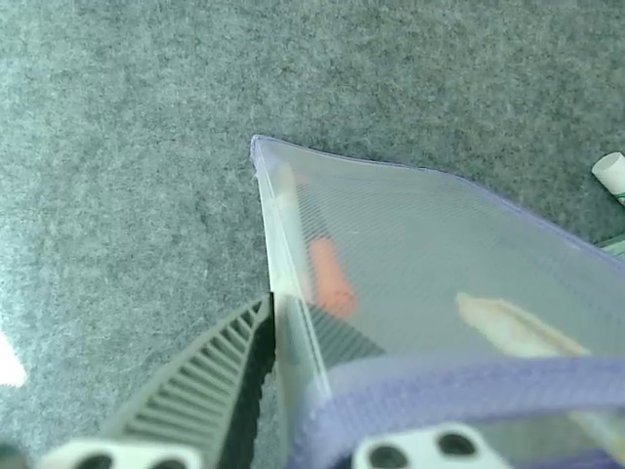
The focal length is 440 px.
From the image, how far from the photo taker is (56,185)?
245mm

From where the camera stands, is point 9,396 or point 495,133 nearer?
point 9,396

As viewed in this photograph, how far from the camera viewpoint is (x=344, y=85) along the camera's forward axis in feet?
0.907

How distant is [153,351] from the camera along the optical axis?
25.2 cm

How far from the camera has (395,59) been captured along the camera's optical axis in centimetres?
28.3

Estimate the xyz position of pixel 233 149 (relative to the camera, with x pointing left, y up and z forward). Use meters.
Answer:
(0.046, 0.051, 0.263)

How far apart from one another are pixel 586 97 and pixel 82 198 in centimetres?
33.4

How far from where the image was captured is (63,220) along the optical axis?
0.806 ft

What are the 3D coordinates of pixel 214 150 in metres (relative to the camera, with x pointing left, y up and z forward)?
(0.057, 0.050, 0.261)

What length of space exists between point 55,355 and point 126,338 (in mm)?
38

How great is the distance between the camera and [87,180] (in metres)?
0.248

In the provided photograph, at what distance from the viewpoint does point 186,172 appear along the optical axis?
0.258m

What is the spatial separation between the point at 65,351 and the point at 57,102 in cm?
13.8

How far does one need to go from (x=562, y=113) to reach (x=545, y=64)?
3.5cm

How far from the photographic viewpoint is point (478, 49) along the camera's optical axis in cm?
29.4

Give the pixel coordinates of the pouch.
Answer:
[439, 274]

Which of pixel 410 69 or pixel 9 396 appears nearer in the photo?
pixel 9 396
